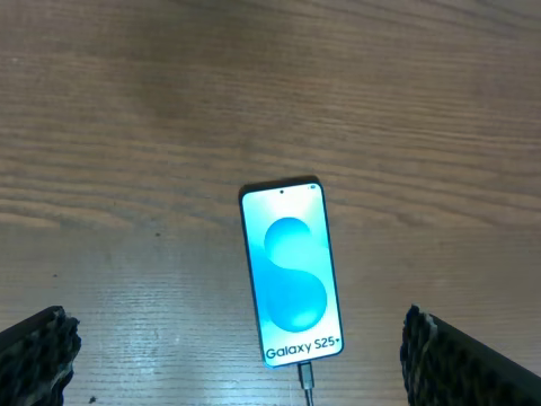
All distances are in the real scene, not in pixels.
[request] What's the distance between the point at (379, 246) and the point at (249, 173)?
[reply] Roughly 14.0 cm in a straight line.
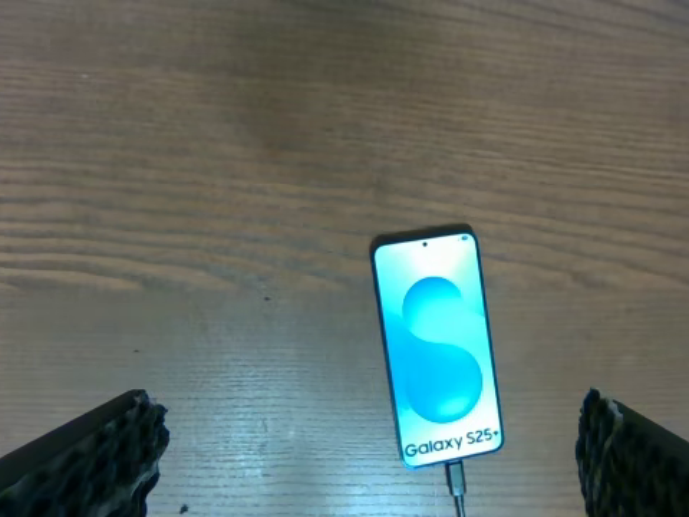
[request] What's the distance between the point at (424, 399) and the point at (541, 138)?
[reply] Roughly 20.6 cm in a straight line.
